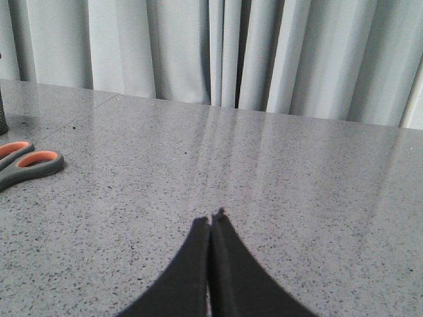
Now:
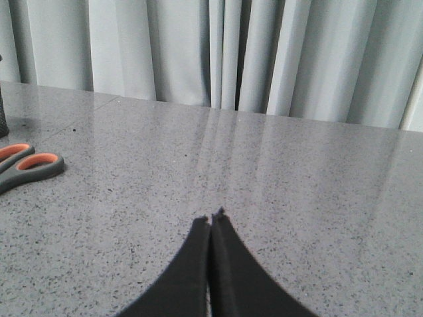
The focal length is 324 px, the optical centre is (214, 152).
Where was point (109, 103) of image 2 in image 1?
[109, 101]
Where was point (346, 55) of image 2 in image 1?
[347, 53]
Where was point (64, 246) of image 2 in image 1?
[64, 243]
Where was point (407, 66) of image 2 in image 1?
[407, 64]
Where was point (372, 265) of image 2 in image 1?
[372, 262]
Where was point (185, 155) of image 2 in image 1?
[185, 153]
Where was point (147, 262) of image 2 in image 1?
[147, 258]
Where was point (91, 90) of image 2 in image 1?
[90, 88]
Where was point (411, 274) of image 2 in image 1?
[411, 270]
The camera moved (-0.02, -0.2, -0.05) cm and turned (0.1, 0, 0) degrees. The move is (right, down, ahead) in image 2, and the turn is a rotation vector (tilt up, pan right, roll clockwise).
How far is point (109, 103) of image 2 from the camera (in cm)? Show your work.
Same point in image 1: (109, 101)
Lens distortion: small
With the camera's turn undone = (109, 101) rotated by (-0.1, 0, 0) degrees = (109, 102)
Disparity in y = 102 - 103 = -1 px, too small to triangulate
Depth ≈ 60.9 cm
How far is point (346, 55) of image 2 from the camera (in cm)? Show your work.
Same point in image 1: (347, 53)
Lens distortion: small
With the camera's turn undone = (347, 53) rotated by (-0.1, 0, 0) degrees = (347, 54)
Disparity in x = 347 - 346 = 1 px, too small to triangulate
Depth ≈ 61.5 cm
